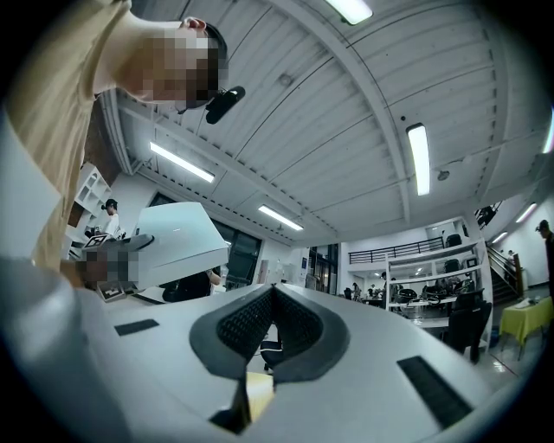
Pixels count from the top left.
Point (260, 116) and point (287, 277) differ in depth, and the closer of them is point (260, 116).
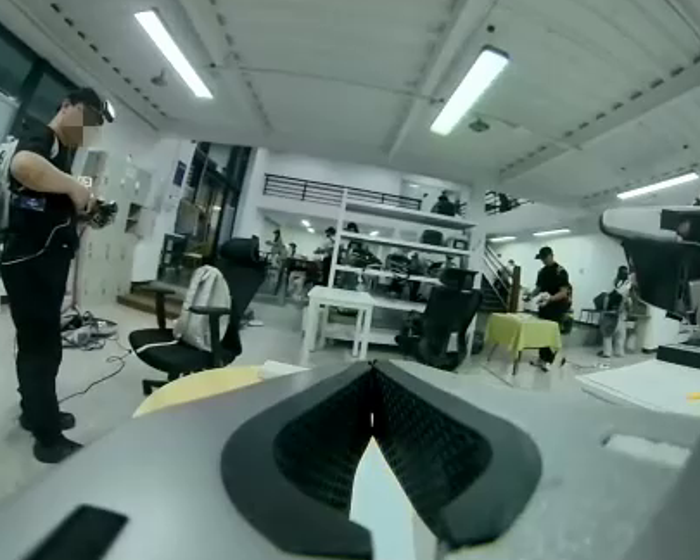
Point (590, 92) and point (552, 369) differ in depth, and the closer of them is point (590, 92).
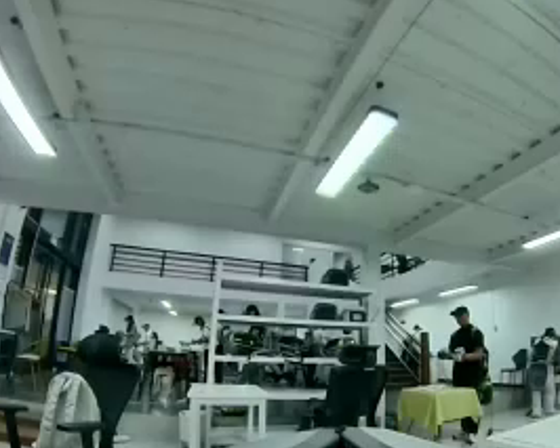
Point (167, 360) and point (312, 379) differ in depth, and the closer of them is point (312, 379).
